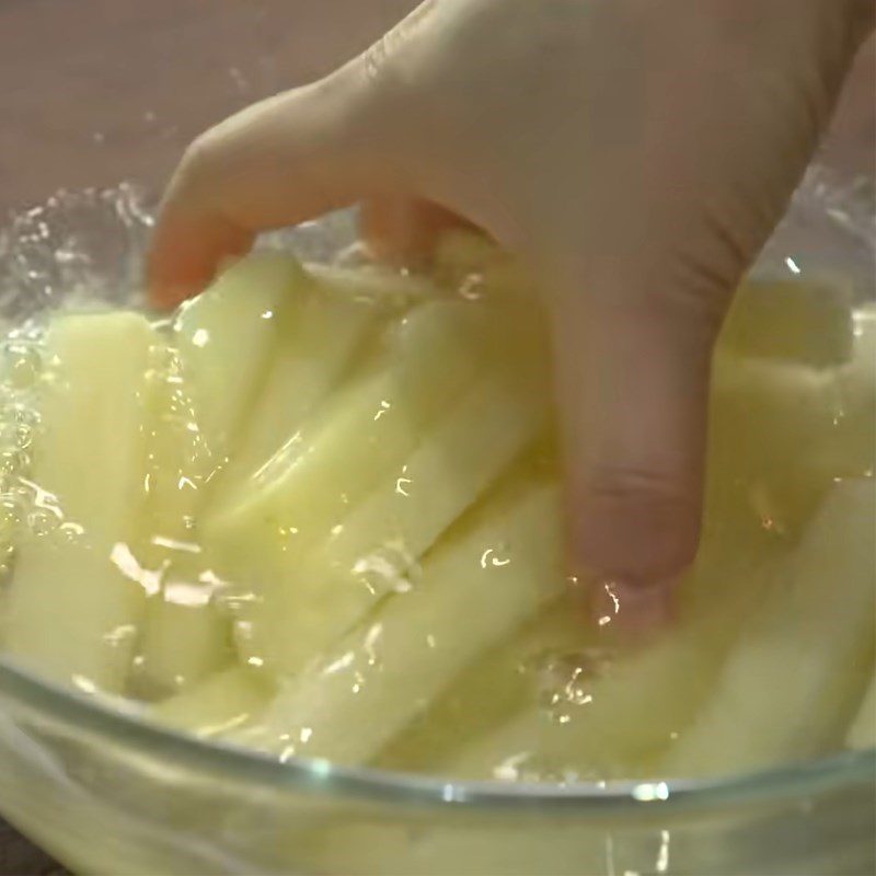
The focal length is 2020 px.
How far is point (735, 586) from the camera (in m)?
0.323
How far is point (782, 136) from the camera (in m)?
0.321
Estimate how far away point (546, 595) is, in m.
0.318
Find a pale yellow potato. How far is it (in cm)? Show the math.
Pixel: (422, 636)
Opposite edges: (280, 755), (556, 518)
Size in the image = √((556 - 280)² + (755 - 518)²) = 364 px
Physical size ≈ 5.6 cm
Distance = focal length · physical size / size in the image = 2020 · 5.6 / 364 = 31.1 cm
